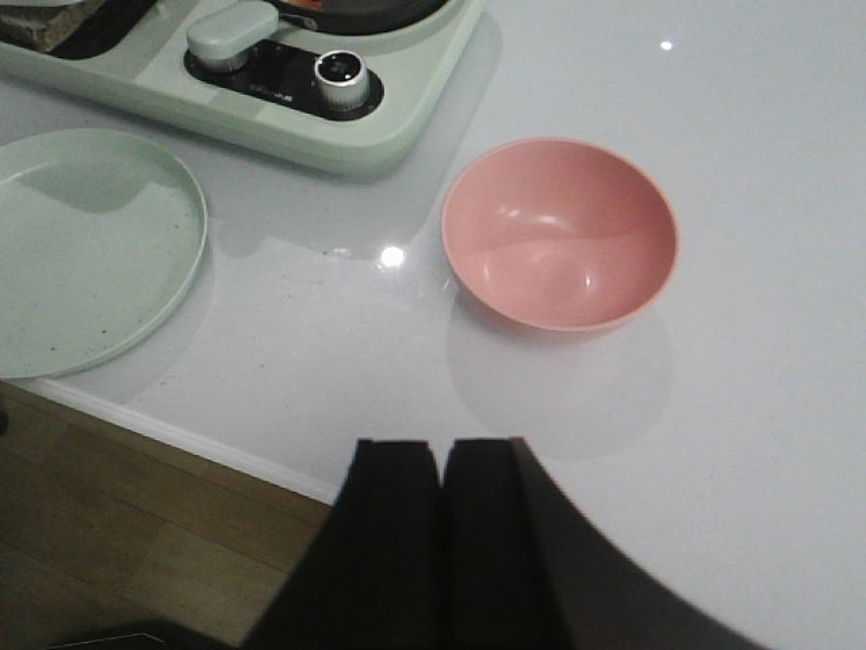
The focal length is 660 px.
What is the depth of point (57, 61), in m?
0.438
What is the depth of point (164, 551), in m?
1.092
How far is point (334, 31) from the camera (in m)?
0.448
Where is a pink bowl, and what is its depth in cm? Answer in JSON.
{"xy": [560, 236], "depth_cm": 42.0}
